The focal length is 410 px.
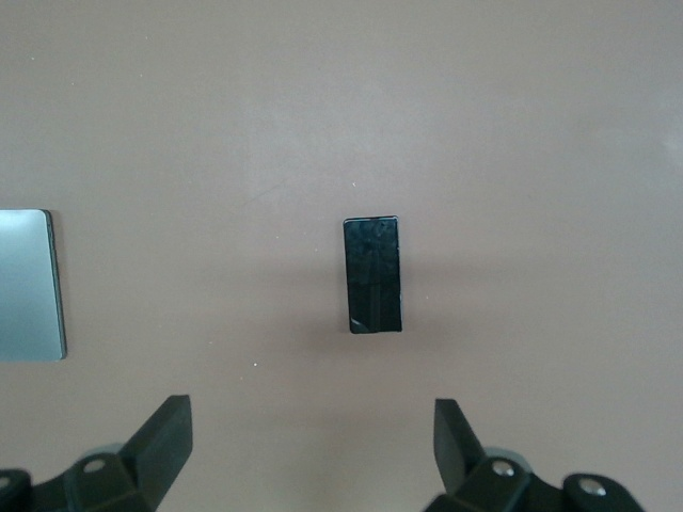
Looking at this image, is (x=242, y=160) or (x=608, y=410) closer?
(x=242, y=160)

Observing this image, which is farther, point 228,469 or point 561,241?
point 228,469

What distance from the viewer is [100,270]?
562mm

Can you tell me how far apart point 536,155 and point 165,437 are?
541 millimetres

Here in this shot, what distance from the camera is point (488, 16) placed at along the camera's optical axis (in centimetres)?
50.9

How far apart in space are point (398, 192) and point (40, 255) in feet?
1.607

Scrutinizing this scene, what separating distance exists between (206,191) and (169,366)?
25.3cm

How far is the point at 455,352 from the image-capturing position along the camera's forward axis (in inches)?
22.58

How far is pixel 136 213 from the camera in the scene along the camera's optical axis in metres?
0.551

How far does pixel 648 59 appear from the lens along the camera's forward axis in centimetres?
51.4

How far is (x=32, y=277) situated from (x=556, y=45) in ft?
2.469

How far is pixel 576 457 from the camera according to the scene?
1.949ft

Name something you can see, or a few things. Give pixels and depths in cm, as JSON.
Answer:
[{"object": "phone", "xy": [374, 275], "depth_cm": 55.5}]

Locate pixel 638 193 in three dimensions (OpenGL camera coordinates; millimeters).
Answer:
(388, 84, -538)

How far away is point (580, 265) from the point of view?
553 millimetres

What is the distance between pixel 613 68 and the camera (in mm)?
516

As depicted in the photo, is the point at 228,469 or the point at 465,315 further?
the point at 228,469

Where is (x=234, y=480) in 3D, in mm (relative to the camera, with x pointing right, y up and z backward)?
(-163, -330, -607)
